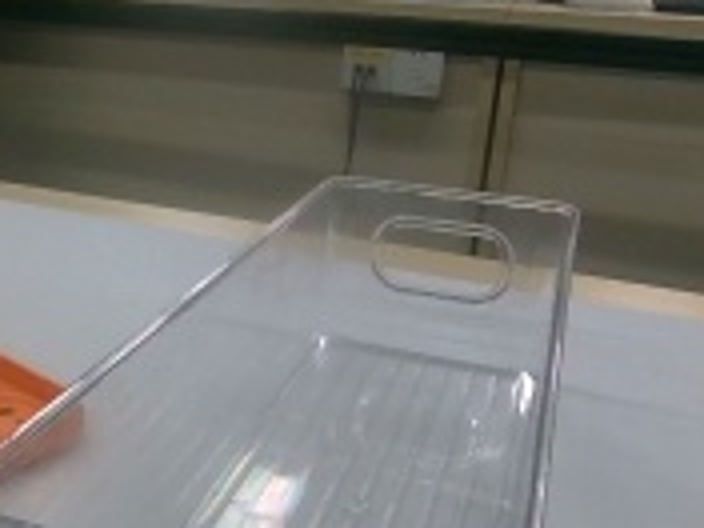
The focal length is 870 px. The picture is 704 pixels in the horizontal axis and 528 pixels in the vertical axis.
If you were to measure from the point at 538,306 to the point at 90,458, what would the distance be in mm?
219

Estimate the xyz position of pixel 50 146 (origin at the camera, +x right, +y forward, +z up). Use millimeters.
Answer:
(-624, 1750, 245)

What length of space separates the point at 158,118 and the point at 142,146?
0.068 m

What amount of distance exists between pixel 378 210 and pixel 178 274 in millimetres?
135

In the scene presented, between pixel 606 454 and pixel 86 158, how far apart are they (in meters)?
1.581

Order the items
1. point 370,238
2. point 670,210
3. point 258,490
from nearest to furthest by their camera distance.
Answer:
point 258,490 → point 370,238 → point 670,210

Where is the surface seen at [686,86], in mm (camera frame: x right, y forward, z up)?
(512, 1475, 274)

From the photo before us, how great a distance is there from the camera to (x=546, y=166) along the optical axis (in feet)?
5.126

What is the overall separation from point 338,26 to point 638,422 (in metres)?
1.244

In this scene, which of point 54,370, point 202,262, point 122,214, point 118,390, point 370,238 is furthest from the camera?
point 122,214

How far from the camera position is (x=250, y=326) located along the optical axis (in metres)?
0.286

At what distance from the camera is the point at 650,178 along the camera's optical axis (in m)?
1.530

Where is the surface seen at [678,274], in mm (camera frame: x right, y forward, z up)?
(541, 1565, -21)

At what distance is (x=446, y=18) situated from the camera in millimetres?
1399

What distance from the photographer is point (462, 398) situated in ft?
1.143

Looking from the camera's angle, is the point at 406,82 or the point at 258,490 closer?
the point at 258,490

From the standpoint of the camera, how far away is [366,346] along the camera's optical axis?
15.04 inches

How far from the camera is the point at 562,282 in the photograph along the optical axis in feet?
0.884

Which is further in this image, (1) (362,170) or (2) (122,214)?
(1) (362,170)

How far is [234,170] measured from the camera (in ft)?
5.485

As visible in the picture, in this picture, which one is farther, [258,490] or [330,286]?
[330,286]

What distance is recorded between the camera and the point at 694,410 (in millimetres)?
360

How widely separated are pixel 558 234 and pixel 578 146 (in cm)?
124.6
